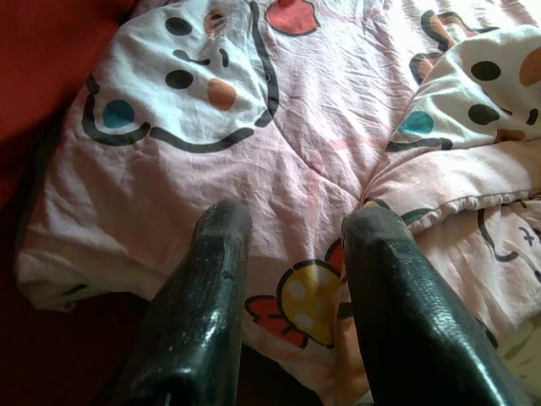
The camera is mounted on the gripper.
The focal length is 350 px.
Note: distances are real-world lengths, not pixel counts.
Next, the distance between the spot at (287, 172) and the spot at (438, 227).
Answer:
Around 4.7 in
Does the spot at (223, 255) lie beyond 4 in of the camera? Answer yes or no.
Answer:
No
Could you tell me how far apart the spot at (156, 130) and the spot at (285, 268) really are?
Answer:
Around 5.9 in
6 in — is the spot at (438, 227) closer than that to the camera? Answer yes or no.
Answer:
No
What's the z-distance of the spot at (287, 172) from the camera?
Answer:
Around 10.8 in
